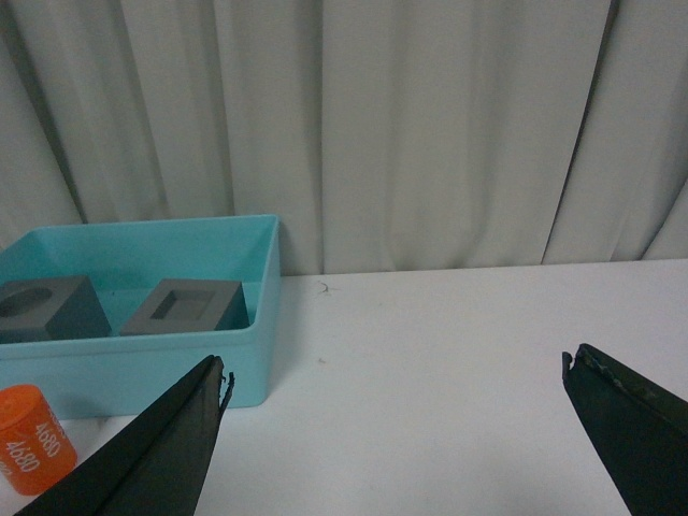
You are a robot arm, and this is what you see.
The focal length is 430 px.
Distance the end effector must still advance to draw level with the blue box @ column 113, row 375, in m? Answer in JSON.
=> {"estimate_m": 0.20}
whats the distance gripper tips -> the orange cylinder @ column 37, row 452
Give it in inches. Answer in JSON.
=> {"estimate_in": 14}
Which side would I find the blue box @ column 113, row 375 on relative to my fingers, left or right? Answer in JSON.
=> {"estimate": "left"}
